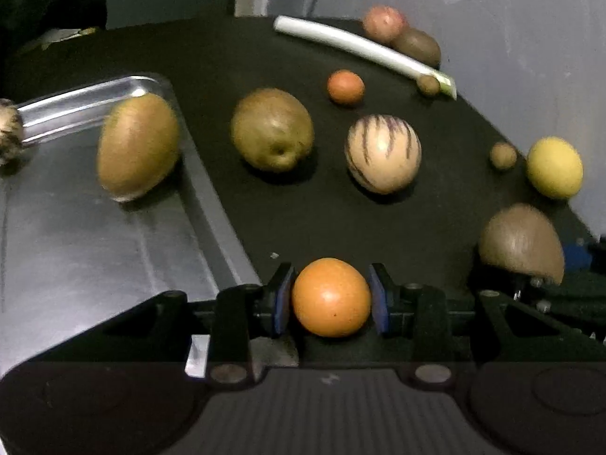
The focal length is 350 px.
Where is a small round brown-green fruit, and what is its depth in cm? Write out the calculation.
Pixel: (271, 125)
Edges: (242, 156), (301, 103)
Size in pixels = sqrt((301 - 242)**2 + (156 - 103)**2) = 79 px
Actual size ~ 5.3 cm
Depth = focal length * actual size / size in pixels = 350 * 5.3 / 79 = 23.5 cm
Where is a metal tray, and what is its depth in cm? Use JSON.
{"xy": [49, 257], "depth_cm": 16.1}
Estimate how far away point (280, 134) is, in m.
0.215
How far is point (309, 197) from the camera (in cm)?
24.1
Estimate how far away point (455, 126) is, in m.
0.354
